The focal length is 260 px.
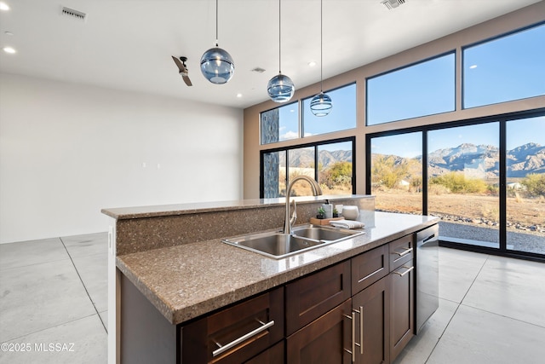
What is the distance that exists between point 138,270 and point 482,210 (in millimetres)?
4877

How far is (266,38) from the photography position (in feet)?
13.4

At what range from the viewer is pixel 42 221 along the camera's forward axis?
5.29 meters

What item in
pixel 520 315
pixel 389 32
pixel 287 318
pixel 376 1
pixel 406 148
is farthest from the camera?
pixel 406 148

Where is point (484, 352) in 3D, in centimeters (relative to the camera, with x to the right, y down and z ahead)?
(146, 118, 177)

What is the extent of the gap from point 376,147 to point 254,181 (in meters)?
3.89

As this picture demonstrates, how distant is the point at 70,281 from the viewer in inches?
118

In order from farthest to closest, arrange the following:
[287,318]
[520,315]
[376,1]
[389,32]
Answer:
[389,32]
[376,1]
[520,315]
[287,318]

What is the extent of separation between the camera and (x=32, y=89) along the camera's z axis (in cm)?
518

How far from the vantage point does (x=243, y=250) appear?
1.26 metres

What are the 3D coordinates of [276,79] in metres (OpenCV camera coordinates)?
(0.04, -1.10, 2.75)

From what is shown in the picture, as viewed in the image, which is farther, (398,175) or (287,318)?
(398,175)

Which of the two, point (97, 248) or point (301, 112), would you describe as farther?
point (301, 112)

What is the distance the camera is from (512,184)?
3.76m

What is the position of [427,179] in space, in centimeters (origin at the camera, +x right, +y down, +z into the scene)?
(275, -5, 455)

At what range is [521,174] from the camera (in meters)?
3.70

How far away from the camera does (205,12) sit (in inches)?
134

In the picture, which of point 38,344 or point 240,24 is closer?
point 38,344

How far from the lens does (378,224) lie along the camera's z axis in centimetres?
192

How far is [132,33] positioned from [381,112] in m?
4.53

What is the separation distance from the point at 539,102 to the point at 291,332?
185 inches

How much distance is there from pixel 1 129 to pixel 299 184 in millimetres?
6360

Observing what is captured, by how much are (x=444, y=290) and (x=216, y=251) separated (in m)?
2.72
